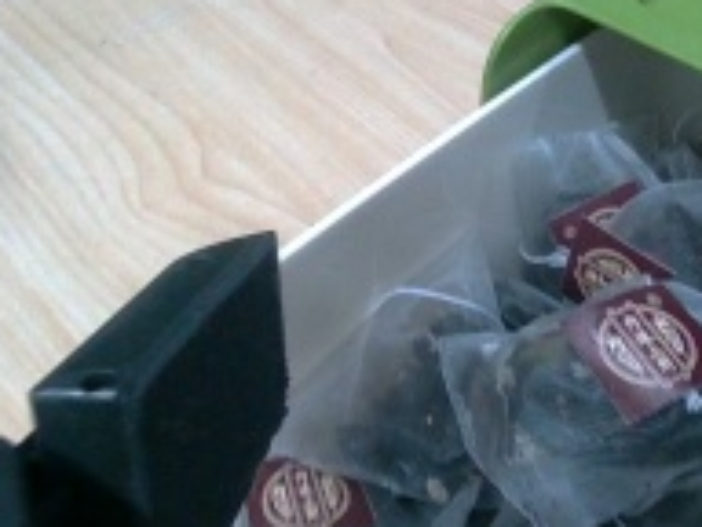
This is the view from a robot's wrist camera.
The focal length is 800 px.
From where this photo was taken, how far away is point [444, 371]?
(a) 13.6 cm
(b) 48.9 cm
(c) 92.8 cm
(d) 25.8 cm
(a)
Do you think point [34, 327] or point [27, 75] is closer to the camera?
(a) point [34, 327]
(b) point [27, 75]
(a)
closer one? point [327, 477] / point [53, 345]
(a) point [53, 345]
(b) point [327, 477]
(b)
